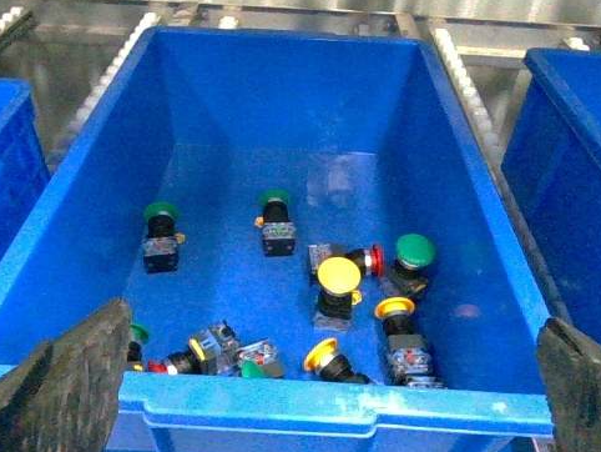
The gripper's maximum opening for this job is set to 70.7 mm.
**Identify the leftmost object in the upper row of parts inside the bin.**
It is a black push-button-like part with a green round cap.

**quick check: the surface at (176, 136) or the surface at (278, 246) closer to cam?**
The surface at (278, 246).

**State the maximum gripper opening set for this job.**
The maximum gripper opening is 70.7 mm.

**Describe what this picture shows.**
A blue bin holds a scattering of small black switch-like parts with green, yellow and red round caps, with dark gripper fingers visible at the lower left and right edges.

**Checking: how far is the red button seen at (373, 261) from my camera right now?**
555 millimetres.

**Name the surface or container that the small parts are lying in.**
They are lying in a blue, open-topped bin.

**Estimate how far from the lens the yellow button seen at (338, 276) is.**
467 millimetres.

